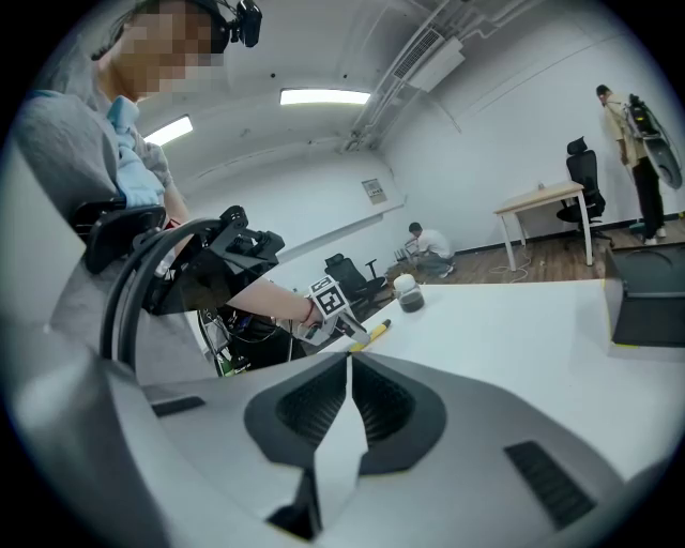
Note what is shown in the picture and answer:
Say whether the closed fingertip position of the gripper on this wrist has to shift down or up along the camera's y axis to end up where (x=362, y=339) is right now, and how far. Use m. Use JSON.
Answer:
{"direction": "down", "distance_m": 0.116}

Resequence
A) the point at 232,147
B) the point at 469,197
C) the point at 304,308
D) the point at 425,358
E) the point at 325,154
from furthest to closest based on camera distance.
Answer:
1. the point at 325,154
2. the point at 469,197
3. the point at 232,147
4. the point at 304,308
5. the point at 425,358

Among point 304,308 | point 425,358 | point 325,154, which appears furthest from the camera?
point 325,154

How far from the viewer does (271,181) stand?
7.698 feet

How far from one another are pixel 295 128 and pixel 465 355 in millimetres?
3185

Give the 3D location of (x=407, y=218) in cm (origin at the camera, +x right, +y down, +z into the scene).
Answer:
(130.0, -116.5, 334.2)

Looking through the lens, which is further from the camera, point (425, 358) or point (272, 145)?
point (272, 145)

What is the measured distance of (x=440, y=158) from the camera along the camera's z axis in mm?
2224

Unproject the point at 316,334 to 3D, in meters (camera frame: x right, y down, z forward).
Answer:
(-0.075, 0.149, 0.370)

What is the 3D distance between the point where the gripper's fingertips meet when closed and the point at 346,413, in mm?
238

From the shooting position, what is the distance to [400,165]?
2.92 metres

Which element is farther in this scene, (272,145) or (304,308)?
(272,145)

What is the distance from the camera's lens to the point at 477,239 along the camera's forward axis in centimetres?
234.1

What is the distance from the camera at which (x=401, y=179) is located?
10.108ft

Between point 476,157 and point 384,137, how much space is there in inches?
77.03

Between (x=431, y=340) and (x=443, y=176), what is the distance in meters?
3.11

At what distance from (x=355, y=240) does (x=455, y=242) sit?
6.263 ft

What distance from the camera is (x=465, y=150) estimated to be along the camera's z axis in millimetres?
1824

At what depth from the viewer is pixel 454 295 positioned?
42.6 centimetres

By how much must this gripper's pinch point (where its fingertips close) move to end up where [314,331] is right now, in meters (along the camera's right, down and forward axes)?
(-0.073, 0.088, 0.263)

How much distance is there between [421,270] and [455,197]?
4.705ft

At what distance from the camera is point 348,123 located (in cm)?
234.7

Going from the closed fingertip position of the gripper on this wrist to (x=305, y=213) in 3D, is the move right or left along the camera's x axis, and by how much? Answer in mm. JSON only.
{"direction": "left", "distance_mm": 690}

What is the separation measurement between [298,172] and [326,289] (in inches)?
115.35

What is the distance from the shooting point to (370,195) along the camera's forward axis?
3033mm

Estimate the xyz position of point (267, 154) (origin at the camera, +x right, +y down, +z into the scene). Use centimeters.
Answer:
(-128.8, -187.8, 210.8)

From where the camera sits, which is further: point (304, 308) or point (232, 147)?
point (232, 147)
